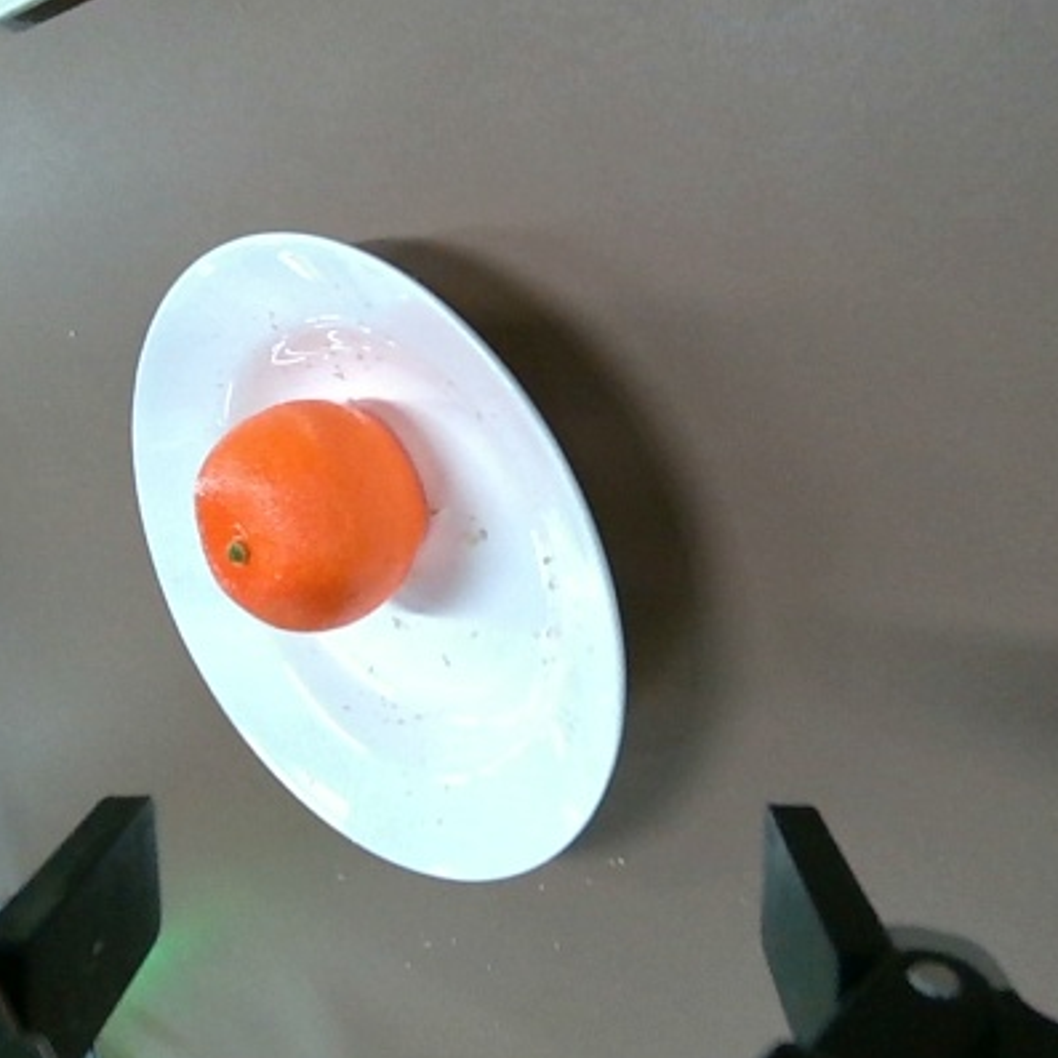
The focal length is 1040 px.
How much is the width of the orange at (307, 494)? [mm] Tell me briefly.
It's about 71 mm across.

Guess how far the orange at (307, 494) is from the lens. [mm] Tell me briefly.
About 307 mm from the camera.

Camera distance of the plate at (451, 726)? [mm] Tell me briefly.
The plate at (451, 726) sits about 369 mm away.

